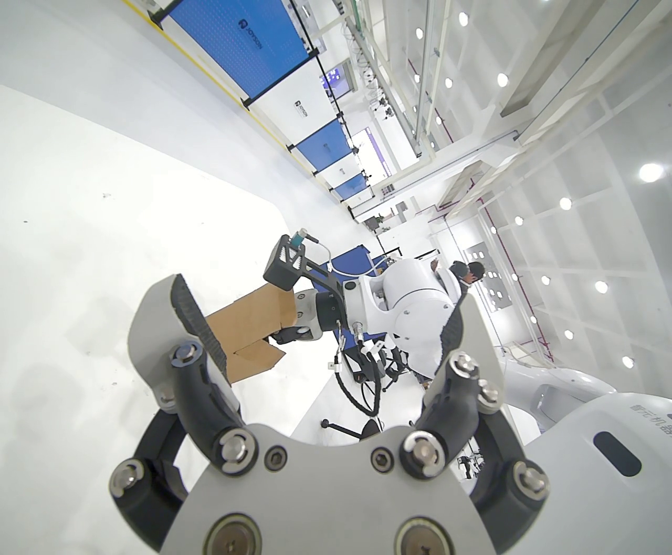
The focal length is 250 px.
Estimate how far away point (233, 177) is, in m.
2.31
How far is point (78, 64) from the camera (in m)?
1.18
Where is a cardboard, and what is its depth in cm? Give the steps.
Pixel: (241, 326)
Opposite edges: (246, 295), (272, 367)
Apparent span = sqrt((272 - 246)**2 + (367 - 295)**2) = 77 px
Physical span ~ 10.9 cm
Distance = focal length * physical span / apparent span = 250 * 10.9 / 77 = 35.4 cm
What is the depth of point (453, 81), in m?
5.29
